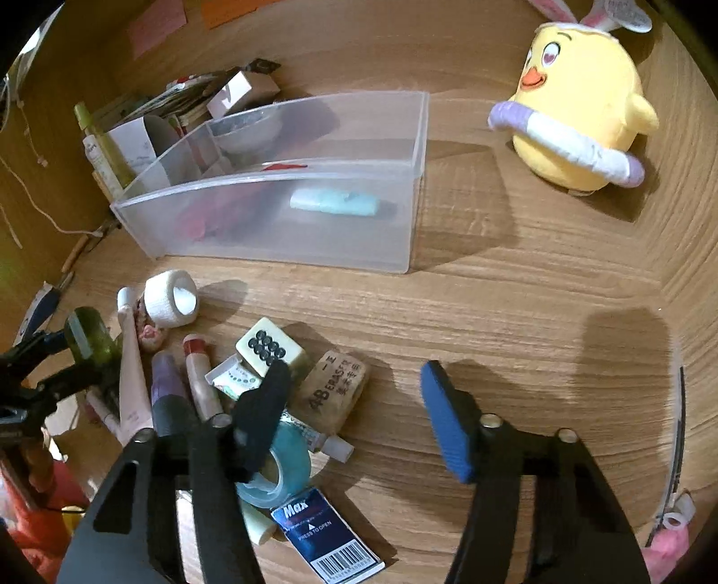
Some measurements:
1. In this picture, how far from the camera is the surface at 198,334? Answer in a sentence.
The camera's distance to the surface at 198,334 comes out to 6.6 inches.
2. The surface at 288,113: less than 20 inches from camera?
Yep
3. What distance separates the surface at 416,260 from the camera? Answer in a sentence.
The estimated depth of the surface at 416,260 from the camera is 6.9 inches.
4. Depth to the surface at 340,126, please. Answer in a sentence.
Seen from the camera, the surface at 340,126 lies at a depth of 9.3 inches.
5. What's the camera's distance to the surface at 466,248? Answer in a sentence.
From the viewpoint of this photo, the surface at 466,248 is 6.9 inches away.
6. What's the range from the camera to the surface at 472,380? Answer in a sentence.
The z-distance from the camera to the surface at 472,380 is 4.9 inches.
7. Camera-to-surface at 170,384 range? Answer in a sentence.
Looking through the camera, the surface at 170,384 is about 4.7 inches away.
